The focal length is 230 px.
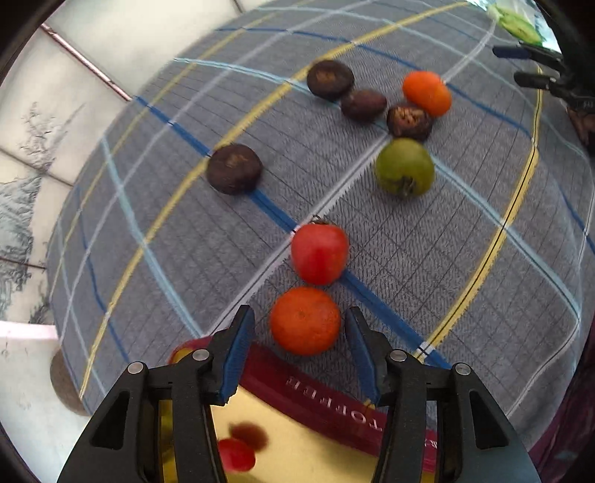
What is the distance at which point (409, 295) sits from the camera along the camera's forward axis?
0.399ft

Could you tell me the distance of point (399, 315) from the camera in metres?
0.12

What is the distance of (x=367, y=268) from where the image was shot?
131 millimetres

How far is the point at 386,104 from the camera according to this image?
5.30 inches

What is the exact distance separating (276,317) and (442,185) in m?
0.13

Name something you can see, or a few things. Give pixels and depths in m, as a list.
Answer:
- tin [316,408]: 0.091 m
- small orange [305,320]: 0.107 m

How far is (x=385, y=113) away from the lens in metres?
0.15

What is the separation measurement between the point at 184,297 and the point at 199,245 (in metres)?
0.04

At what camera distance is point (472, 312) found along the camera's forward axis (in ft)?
0.36

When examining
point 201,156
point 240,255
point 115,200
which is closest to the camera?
point 240,255

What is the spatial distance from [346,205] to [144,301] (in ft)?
0.61

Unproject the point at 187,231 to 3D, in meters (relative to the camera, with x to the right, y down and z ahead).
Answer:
(-0.088, -0.016, 0.167)

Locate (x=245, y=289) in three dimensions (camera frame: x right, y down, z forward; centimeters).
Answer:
(-3.5, 2.5, 14.6)

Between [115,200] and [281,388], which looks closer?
[281,388]

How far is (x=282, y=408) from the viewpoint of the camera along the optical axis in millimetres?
82

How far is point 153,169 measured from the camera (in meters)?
0.20

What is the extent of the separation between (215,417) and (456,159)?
263 millimetres

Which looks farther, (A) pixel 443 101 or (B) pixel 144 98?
(B) pixel 144 98
